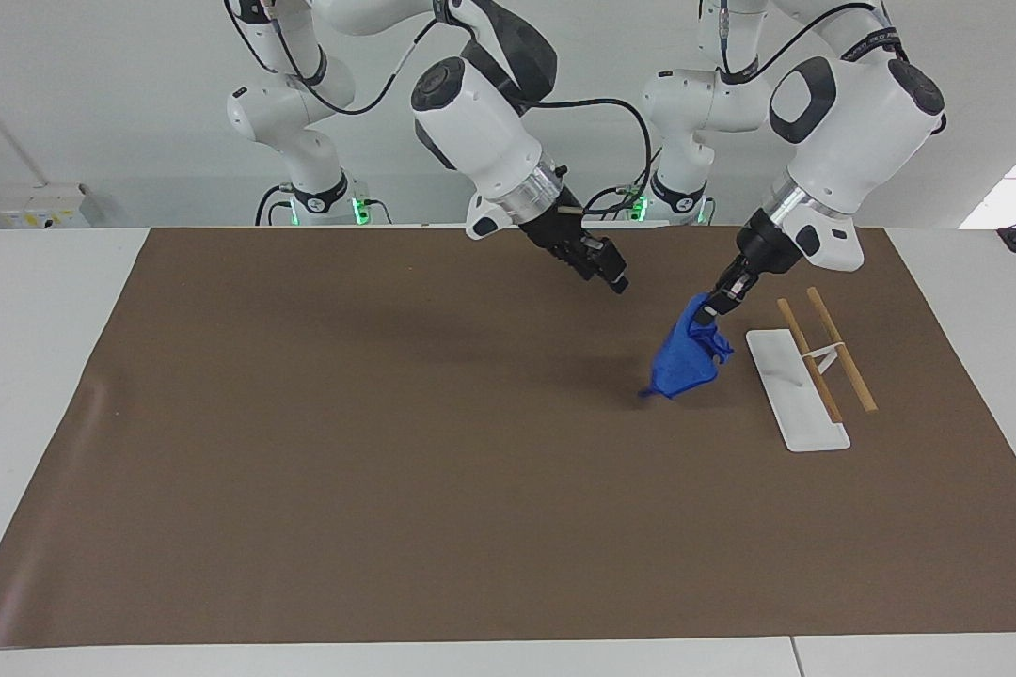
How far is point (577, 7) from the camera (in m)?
1.48
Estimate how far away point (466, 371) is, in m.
1.03
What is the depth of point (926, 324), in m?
1.12
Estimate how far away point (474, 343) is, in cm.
107.1
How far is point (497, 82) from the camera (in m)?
0.64
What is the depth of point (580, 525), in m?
0.88
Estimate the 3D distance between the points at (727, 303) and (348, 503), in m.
0.62
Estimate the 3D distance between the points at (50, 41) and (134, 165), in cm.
38.1
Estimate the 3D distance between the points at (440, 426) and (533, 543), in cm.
24.4
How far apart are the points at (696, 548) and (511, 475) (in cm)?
29.7
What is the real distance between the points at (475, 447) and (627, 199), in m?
0.81
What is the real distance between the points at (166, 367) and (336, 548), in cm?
46.8
